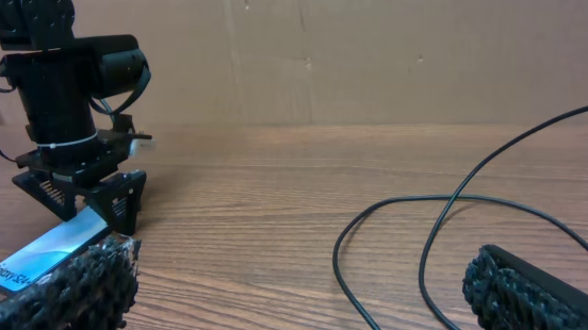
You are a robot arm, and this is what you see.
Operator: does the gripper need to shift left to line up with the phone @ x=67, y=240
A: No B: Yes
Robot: B
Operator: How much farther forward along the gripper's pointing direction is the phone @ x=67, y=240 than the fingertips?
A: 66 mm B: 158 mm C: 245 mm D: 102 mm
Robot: C
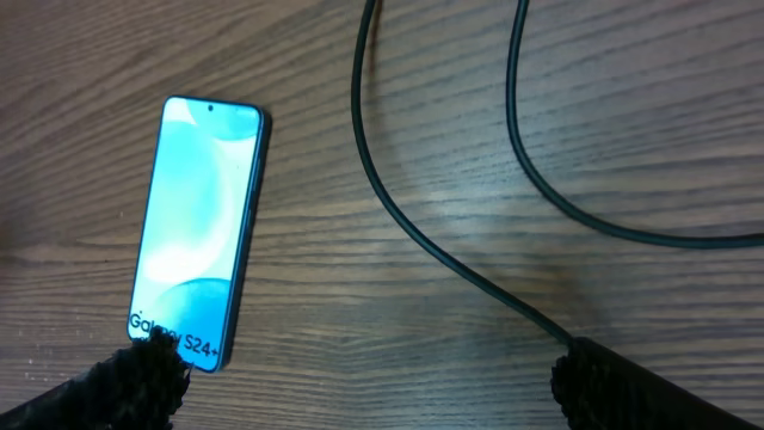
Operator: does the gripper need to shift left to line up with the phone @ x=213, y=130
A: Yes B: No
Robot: A
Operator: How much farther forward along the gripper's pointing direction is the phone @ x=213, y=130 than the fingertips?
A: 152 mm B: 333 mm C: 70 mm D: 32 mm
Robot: A
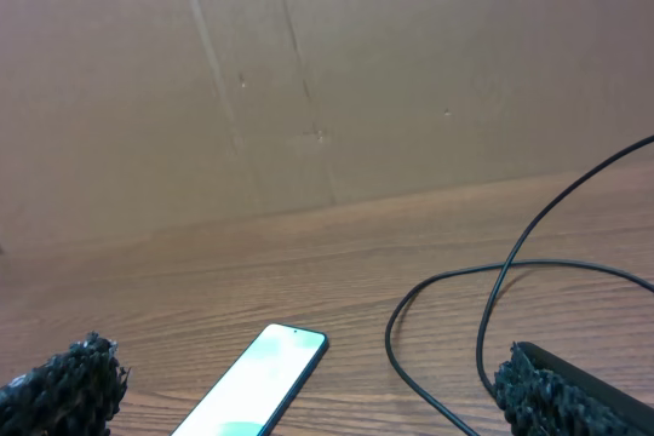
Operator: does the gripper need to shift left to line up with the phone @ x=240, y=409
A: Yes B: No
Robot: A
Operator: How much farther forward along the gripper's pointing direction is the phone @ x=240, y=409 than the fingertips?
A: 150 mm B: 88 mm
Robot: A
